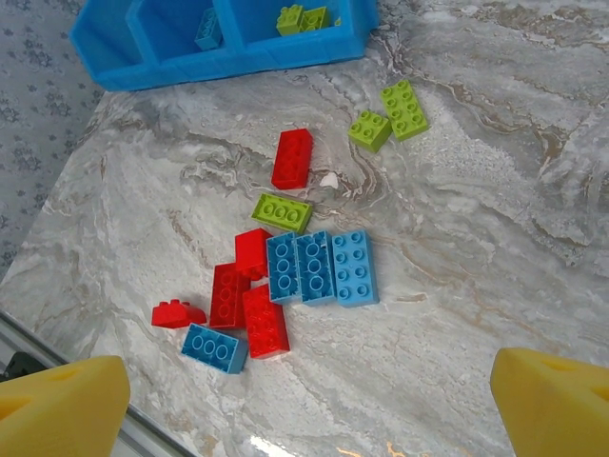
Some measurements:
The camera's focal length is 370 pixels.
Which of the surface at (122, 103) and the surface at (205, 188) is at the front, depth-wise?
surface at (205, 188)

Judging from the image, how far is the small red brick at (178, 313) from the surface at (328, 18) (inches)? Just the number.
15.4

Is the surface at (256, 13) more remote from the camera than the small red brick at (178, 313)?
yes

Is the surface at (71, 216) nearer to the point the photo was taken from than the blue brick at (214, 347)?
no

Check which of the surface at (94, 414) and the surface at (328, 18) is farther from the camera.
surface at (328, 18)

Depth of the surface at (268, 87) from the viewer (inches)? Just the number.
19.1

